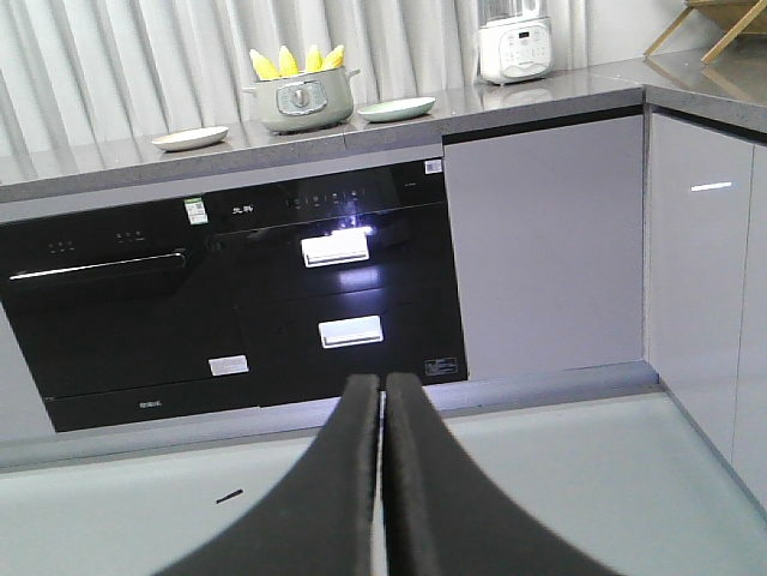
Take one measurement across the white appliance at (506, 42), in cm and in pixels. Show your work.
Real size ≈ 20.4 cm
Edge pixels: (479, 42), (550, 42)
Size in pixels = 550 - 479 = 71 px
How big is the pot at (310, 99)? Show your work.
Real size ≈ 23.1 cm
Edge pixels: (259, 109), (350, 93)
Size in pixels = sqrt((350 - 259)^2 + (109 - 93)^2) = 92 px
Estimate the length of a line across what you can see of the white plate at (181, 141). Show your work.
Real size ≈ 17.2 cm
Edge pixels: (157, 146), (226, 132)
Size in pixels = sqrt((226 - 157)^2 + (146 - 132)^2) = 70 px
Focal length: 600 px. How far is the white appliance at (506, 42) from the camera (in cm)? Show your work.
Distance = focal length * real size / size in pixels = 600 * 20.4 / 71 = 172.4 cm
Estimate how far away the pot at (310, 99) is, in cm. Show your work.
Distance = focal length * real size / size in pixels = 600 * 23.1 / 92 = 150.7 cm
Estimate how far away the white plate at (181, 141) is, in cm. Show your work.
Distance = focal length * real size / size in pixels = 600 * 17.2 / 70 = 147.4 cm
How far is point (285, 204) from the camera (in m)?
1.453
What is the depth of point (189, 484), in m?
1.576
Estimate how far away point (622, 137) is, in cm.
138.0
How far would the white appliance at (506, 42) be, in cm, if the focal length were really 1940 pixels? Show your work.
Distance = focal length * real size / size in pixels = 1940 * 20.4 / 71 = 557.4 cm
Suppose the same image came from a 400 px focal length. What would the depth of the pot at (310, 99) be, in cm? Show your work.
Distance = focal length * real size / size in pixels = 400 * 23.1 / 92 = 100.4 cm
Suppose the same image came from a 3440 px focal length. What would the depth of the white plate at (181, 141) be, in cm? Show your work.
Distance = focal length * real size / size in pixels = 3440 * 17.2 / 70 = 845.3 cm
